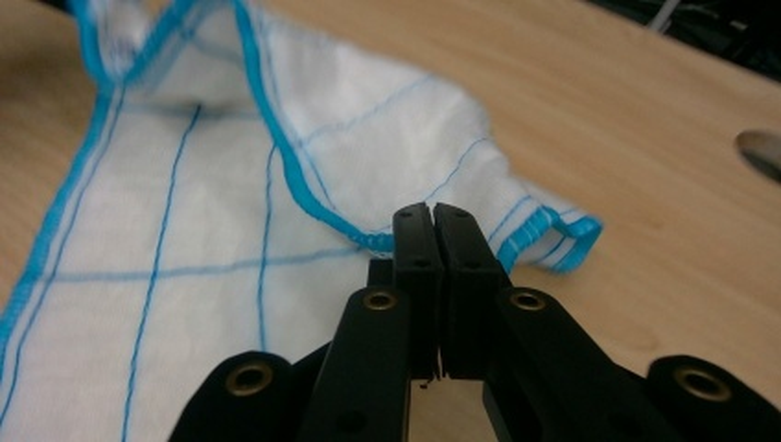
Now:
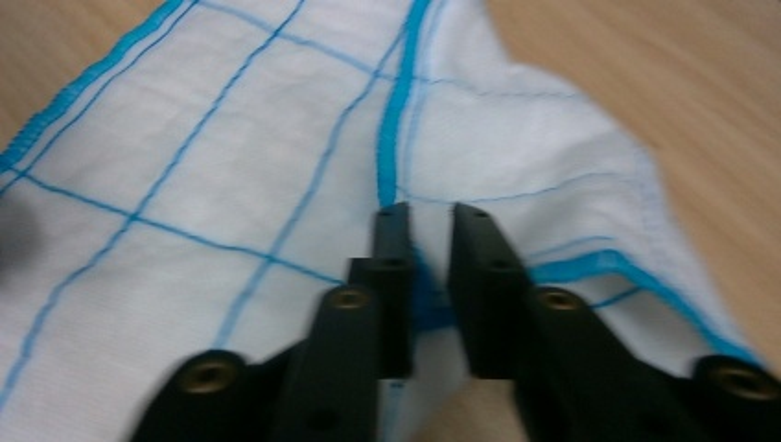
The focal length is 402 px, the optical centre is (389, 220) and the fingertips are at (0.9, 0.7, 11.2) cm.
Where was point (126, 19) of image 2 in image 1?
[70, 142]
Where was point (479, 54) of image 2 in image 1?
[322, 84]
